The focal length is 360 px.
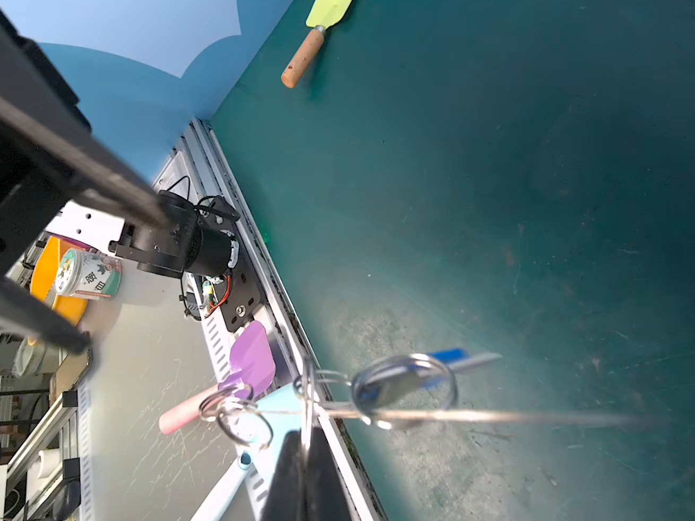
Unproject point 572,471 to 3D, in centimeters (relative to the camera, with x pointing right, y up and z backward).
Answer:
(14.1, -12.5, -25.7)

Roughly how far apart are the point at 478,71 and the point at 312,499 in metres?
0.375

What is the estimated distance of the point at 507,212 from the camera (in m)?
0.311

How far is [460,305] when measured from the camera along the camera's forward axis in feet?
1.032

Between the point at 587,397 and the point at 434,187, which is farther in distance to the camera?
the point at 434,187

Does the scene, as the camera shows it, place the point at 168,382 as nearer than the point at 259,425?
No

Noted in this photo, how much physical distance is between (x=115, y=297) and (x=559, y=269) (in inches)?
28.47

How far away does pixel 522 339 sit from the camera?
0.286m

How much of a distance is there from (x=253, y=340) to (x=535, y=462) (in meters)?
0.270

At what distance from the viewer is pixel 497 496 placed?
0.274 meters

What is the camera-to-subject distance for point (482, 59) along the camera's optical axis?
35.2cm

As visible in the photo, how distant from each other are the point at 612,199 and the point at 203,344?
0.460m

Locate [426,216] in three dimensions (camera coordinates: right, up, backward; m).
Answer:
(0.072, 0.040, -0.348)

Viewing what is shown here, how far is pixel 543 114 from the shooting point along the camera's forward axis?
312 mm

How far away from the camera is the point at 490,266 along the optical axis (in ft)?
1.013

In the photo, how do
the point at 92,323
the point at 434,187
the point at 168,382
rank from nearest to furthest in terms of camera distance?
1. the point at 434,187
2. the point at 168,382
3. the point at 92,323

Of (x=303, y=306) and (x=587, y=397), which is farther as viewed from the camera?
(x=303, y=306)

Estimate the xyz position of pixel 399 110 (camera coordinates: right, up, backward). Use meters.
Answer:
(0.054, 0.154, -0.391)

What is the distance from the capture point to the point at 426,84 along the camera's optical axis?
38.0 cm

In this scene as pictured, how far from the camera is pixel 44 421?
659 mm

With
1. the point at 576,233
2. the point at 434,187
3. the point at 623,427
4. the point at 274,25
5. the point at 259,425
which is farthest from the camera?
the point at 274,25

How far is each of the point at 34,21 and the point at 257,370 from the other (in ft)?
1.820

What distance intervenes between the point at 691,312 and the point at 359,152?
0.290 m
